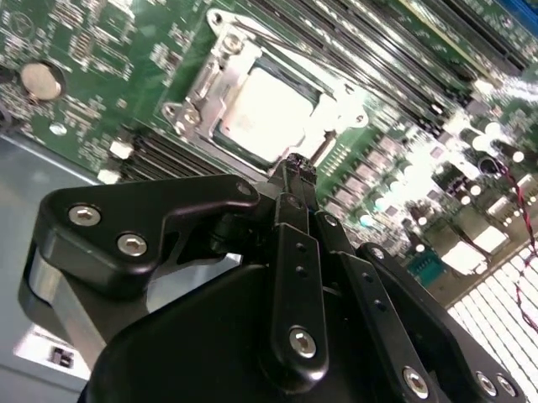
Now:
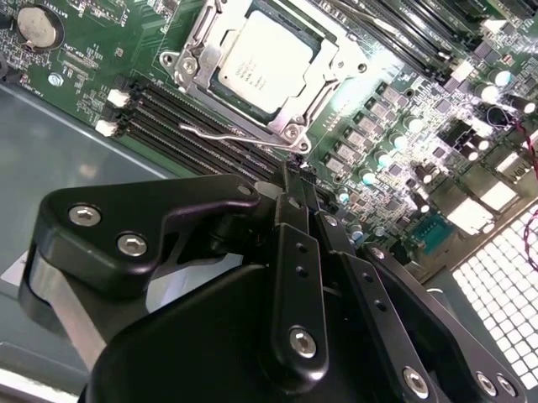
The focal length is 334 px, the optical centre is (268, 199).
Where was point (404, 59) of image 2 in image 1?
[399, 111]
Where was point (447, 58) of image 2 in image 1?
[440, 112]
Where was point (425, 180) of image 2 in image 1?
[420, 222]
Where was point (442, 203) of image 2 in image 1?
[435, 241]
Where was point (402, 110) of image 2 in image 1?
[397, 156]
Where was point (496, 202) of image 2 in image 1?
[488, 245]
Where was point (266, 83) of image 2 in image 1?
[267, 133]
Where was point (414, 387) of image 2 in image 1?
on the gripper
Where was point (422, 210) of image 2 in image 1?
[417, 249]
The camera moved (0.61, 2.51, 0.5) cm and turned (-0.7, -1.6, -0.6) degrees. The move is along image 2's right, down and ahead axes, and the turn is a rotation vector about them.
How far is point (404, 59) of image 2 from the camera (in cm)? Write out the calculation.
Match in image 1: (399, 111)
Lens distortion: small
Without the rotation = (399, 111) rotated by (0.7, 1.6, 0.6) degrees = (411, 107)
Parallax in y = 107 − 59 = 48 px
Pixels from centre = 107 − 199 = -92 px
Depth = (focal length × move down − pixels from centre × move ahead) ÷ parallax = (334 × 2.51 − (-92) × 0.5) ÷ 48 = (838.34 − (-46)) ÷ 48 = 884.34 ÷ 48 = 18.4 cm
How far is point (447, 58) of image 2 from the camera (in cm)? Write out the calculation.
Match in image 1: (440, 112)
Lens distortion: small
Without the rotation = (440, 112) rotated by (0.7, 1.6, 0.6) degrees = (454, 108)
Parallax in y = 108 − 58 = 50 px
Pixels from centre = 108 − 199 = -91 px
Depth = (focal length × move down − pixels from centre × move ahead) ÷ parallax = (334 × 2.51 − (-91) × 0.5) ÷ 50 = (838.34 − (-45.5)) ÷ 50 = 883.84 ÷ 50 = 17.7 cm
